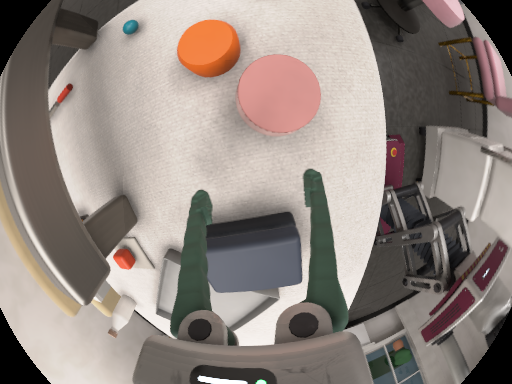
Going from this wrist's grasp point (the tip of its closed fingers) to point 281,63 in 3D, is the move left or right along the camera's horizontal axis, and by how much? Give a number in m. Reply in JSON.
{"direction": "right", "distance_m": 0.018}

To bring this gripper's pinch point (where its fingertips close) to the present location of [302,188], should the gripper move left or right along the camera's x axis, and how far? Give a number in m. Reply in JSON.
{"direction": "right", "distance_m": 0.064}

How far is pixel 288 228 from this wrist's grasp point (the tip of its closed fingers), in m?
0.07

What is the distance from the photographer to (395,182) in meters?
0.72

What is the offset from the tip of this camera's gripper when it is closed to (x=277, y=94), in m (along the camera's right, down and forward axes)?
(0.015, -0.064, -0.072)

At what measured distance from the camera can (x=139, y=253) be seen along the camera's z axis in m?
0.28

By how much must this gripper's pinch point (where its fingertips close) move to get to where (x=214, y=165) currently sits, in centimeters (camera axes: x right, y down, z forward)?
(-5.4, -3.2, 4.1)

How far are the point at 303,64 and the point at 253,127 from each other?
2.64 inches

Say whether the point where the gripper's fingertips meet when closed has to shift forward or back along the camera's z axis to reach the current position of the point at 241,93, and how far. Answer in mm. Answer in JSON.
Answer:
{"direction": "back", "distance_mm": 72}

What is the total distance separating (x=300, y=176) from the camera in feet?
0.72

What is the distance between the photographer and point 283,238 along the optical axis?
18.6cm

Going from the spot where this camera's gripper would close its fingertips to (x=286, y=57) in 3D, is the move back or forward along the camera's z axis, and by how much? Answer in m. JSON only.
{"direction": "back", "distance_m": 0.083}

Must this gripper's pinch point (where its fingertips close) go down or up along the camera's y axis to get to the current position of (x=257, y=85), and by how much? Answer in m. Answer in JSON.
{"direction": "up", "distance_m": 0.070}

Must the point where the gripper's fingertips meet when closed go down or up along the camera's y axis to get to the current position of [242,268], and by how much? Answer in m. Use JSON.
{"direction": "down", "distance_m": 0.101}

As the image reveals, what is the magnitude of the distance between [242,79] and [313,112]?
55 mm

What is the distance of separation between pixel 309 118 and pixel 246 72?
55 mm

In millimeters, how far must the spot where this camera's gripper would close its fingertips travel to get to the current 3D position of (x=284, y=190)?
67

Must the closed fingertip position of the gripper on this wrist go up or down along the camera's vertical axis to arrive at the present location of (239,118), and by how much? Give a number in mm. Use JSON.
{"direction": "up", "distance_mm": 86}

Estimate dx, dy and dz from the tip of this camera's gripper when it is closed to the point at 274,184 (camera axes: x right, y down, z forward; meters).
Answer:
(0.025, -0.007, 0.052)

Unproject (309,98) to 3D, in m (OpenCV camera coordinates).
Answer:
(0.038, -0.066, 0.102)
